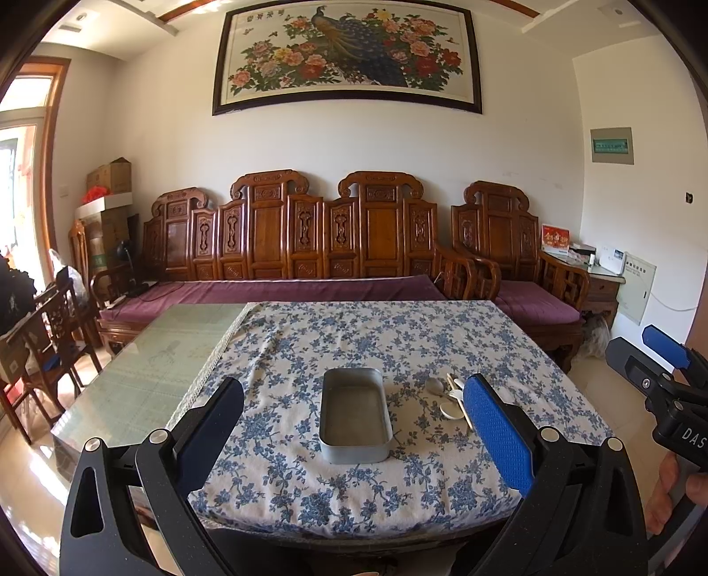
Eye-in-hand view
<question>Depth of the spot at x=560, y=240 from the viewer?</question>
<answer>The estimated depth of the spot at x=560, y=240 from the camera is 1.57 m.</answer>
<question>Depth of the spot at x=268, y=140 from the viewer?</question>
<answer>The estimated depth of the spot at x=268, y=140 from the camera is 1.47 m.</answer>
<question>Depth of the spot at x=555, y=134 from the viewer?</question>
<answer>The estimated depth of the spot at x=555, y=134 from the camera is 1.37 m.</answer>
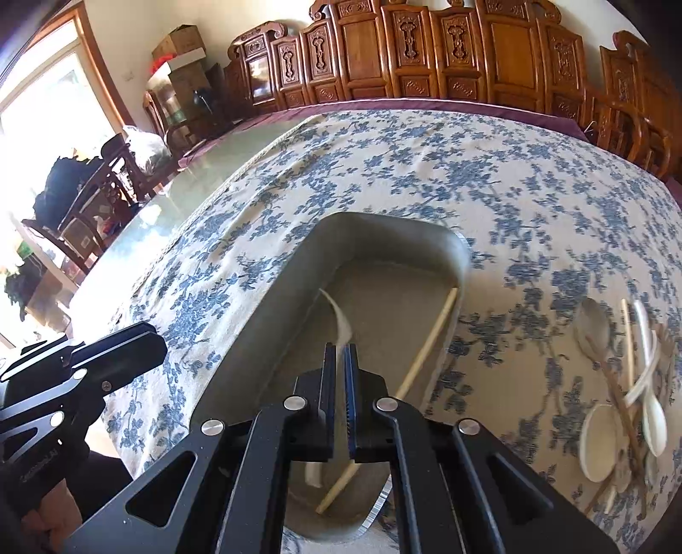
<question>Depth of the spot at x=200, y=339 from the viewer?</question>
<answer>The estimated depth of the spot at x=200, y=339 from the camera is 0.24 m.</answer>
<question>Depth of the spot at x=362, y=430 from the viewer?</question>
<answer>The estimated depth of the spot at x=362, y=430 from the camera is 0.07 m.</answer>
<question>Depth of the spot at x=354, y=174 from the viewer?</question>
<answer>The estimated depth of the spot at x=354, y=174 from the camera is 0.35 m.</answer>
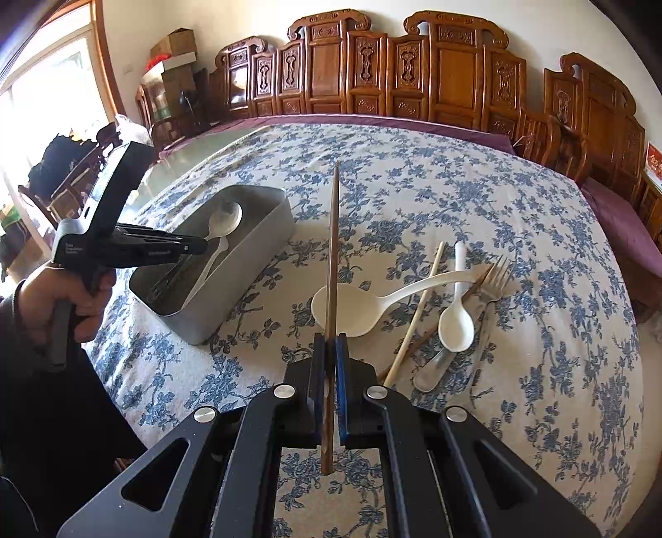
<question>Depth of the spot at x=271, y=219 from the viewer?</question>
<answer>The estimated depth of the spot at x=271, y=219 from the camera is 0.27 m.</answer>
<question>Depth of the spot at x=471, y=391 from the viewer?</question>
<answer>The estimated depth of the spot at x=471, y=391 from the camera is 0.17 m.</answer>
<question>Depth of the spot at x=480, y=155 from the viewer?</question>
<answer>The estimated depth of the spot at x=480, y=155 from the camera is 0.46 m.</answer>
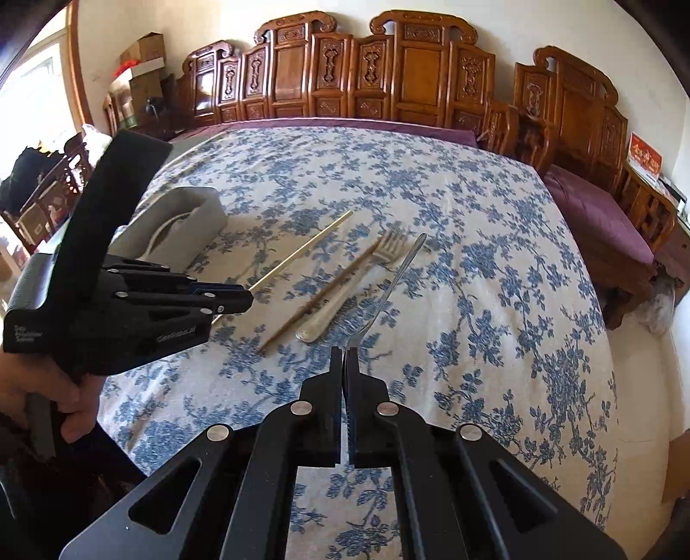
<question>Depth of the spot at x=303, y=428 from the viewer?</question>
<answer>The estimated depth of the spot at x=303, y=428 from the camera is 0.08 m.</answer>
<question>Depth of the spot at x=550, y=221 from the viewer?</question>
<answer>The estimated depth of the spot at x=550, y=221 from the camera is 0.35 m.</answer>
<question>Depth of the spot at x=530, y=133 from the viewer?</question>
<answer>The estimated depth of the spot at x=530, y=133 from the camera is 0.61 m.</answer>
